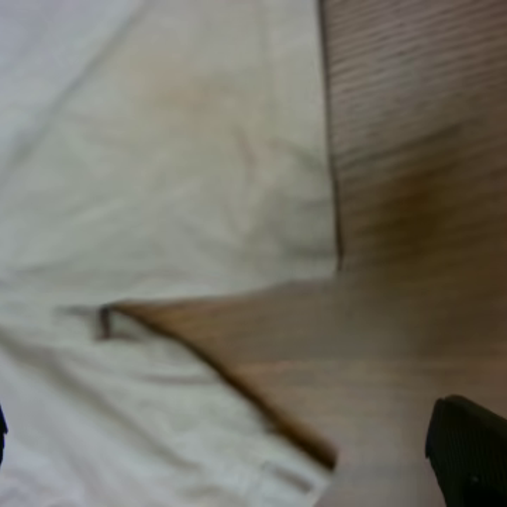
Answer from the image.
- How much do the fingers need to go left or right to get in line with the beige cloth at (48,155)?
A. 117 millimetres to the right
B. 117 millimetres to the left
- B.
- How far ahead of your fingertips is the beige cloth, counting only the way the gripper faces?
A. 66 millimetres
B. 243 millimetres
C. 126 millimetres
- B.
